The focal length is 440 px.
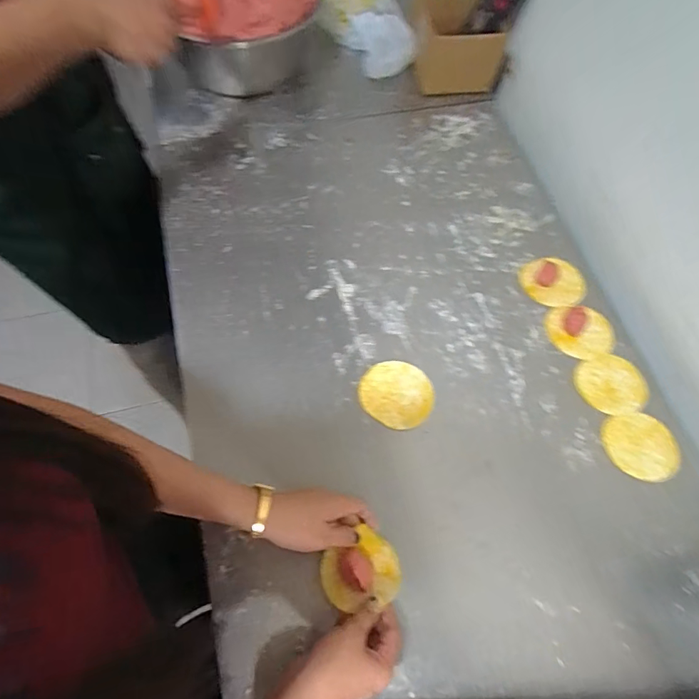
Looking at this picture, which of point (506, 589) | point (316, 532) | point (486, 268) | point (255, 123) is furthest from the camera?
point (255, 123)

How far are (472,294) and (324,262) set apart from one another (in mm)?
215

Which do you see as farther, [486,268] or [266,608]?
[486,268]

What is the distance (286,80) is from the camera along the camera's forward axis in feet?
2.41

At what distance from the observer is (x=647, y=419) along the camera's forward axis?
0.55 meters

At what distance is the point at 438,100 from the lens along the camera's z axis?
77.0 centimetres

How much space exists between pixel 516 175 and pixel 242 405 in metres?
0.56

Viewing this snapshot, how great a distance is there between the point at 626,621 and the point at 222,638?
1.389 ft

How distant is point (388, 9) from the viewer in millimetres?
753

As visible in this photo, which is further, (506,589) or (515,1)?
(515,1)

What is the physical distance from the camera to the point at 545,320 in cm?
61.0

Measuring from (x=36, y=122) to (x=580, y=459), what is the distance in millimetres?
803

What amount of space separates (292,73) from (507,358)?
1.886 ft

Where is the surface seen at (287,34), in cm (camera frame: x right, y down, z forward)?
(-9.1, -46.1, 64.6)

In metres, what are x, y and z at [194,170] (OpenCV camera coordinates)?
(-0.238, -0.274, 0.675)

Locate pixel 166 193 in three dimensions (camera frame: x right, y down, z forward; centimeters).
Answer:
(-27.6, -23.5, 66.5)

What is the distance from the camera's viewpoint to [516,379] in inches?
22.57

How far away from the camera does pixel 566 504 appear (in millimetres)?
514

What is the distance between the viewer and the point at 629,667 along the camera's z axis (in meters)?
0.45

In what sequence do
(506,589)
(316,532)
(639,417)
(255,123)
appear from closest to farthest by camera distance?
(316,532) < (506,589) < (639,417) < (255,123)

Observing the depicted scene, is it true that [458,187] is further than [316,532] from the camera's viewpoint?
Yes

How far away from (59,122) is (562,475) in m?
0.78

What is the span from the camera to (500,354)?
589mm
